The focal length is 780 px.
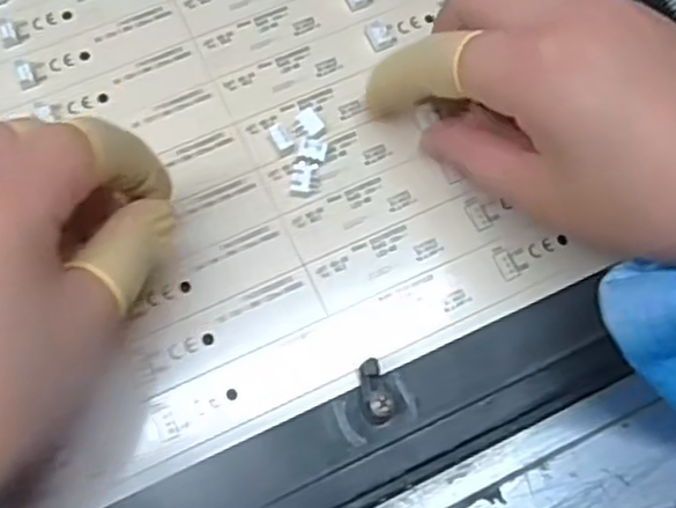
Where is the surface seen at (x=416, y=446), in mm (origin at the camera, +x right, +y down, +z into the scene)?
(25, 62, 262)

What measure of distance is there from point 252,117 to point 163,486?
0.133 metres

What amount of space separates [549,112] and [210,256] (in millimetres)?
122

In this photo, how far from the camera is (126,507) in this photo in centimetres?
24.2

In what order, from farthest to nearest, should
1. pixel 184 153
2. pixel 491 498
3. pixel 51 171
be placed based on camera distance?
pixel 184 153
pixel 491 498
pixel 51 171

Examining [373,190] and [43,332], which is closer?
[43,332]

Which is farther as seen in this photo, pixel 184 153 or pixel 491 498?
pixel 184 153

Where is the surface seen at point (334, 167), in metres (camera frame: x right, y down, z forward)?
(-0.002, -0.032, 0.287)

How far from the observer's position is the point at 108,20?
0.294 metres

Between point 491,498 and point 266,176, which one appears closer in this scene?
point 491,498

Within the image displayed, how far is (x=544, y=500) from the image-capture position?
0.833 feet

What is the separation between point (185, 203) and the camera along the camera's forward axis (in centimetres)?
27.7

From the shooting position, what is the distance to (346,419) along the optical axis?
0.264m

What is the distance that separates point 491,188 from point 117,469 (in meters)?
0.152

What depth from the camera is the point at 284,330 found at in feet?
0.889

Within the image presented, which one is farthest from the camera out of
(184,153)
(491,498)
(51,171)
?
(184,153)

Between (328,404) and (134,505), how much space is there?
70 mm

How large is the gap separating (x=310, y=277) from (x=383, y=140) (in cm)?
5.9

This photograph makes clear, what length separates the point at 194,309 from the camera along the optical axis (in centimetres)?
26.8

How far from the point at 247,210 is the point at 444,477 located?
11.1 centimetres

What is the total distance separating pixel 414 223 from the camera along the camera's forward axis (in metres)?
0.286

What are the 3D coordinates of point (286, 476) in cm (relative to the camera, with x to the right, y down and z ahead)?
(-1.7, 7.2, 25.9)

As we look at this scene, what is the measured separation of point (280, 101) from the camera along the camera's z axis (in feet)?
0.959
